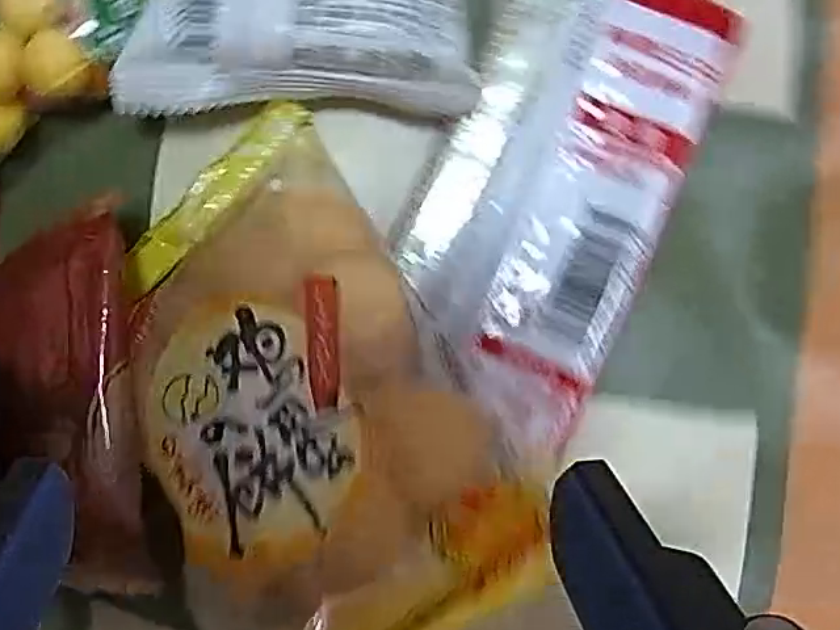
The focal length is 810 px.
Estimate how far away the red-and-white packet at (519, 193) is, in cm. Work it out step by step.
True size ~ 5.5 cm
Endpoints: (437, 161), (655, 248)
Size in the image = sqrt((655 - 437)**2 + (248 - 161)**2) = 235 px
Depth = focal length * true size / size in the image = 810 * 5.5 / 235 = 19.0 cm
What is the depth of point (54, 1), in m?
0.191
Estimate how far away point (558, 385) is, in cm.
17.5
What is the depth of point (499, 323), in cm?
17.8
